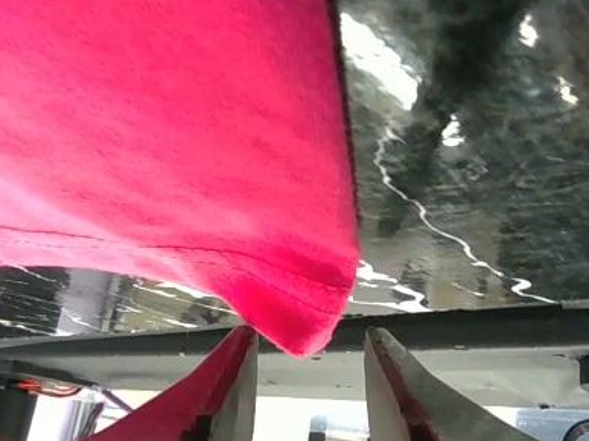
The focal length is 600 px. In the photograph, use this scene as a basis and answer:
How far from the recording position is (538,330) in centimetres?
18.8

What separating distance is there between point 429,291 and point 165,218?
7.0 centimetres

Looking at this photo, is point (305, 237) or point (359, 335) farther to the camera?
point (359, 335)

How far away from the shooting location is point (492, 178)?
93 millimetres

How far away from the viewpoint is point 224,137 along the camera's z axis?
9.1cm

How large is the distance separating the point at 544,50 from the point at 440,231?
0.054 metres

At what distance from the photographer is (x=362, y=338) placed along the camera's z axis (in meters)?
0.228

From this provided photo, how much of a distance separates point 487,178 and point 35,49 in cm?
6.6

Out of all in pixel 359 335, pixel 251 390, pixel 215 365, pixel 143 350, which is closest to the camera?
pixel 215 365

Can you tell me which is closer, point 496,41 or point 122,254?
point 496,41

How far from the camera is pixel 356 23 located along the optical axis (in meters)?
0.066

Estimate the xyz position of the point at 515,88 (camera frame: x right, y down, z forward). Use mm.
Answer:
(27, -16, 72)

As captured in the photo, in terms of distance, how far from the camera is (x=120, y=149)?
0.325 feet

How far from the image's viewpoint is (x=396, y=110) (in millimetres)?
79

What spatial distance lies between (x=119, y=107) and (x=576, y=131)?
63mm

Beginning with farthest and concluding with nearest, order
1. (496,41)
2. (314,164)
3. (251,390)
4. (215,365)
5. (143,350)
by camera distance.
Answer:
(143,350) → (251,390) → (215,365) → (314,164) → (496,41)

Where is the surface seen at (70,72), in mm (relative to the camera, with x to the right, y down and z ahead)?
(-29, -19, 80)

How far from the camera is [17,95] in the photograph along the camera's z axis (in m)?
0.088

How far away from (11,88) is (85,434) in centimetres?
88.9

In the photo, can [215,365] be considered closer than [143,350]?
Yes

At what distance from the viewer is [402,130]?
84mm

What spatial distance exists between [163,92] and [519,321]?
15.1 centimetres

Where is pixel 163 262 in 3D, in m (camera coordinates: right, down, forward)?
(-0.031, 0.010, 0.144)
